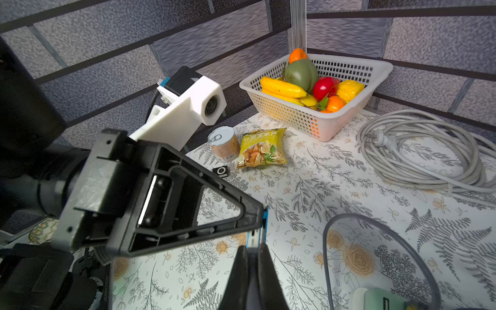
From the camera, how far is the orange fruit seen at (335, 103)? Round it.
Its depth is about 44cm.

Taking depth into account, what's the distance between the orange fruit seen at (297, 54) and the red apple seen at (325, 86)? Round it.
That's roughly 16cm.

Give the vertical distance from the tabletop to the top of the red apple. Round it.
It reaches 9cm.

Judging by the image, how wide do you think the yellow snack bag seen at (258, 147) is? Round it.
roughly 11cm

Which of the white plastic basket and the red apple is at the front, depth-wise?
The white plastic basket.

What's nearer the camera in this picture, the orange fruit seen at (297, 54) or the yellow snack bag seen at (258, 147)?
The yellow snack bag, I think.

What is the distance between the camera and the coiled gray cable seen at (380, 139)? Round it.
36cm, roughly.

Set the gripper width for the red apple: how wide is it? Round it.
I'd put it at 6cm.

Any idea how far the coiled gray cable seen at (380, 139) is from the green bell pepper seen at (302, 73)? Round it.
My estimate is 26cm.

